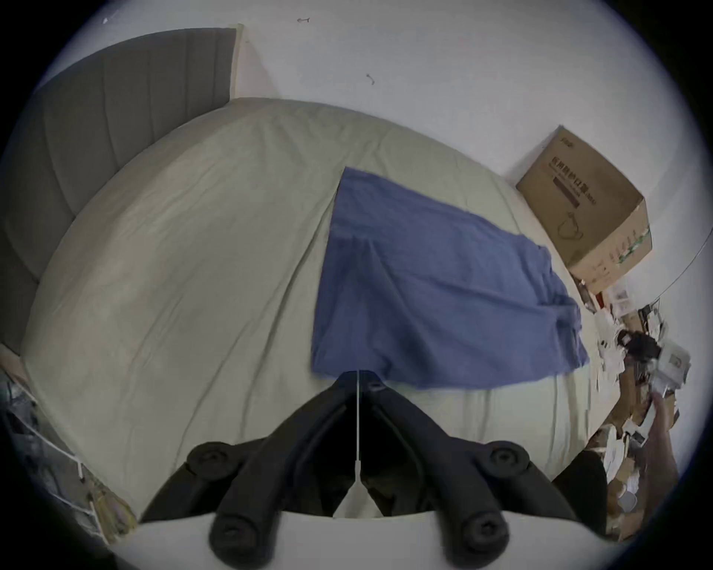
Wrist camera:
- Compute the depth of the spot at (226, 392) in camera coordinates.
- 0.141m
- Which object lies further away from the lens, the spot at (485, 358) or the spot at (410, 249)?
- the spot at (410, 249)
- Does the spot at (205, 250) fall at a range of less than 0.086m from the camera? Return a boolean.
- false
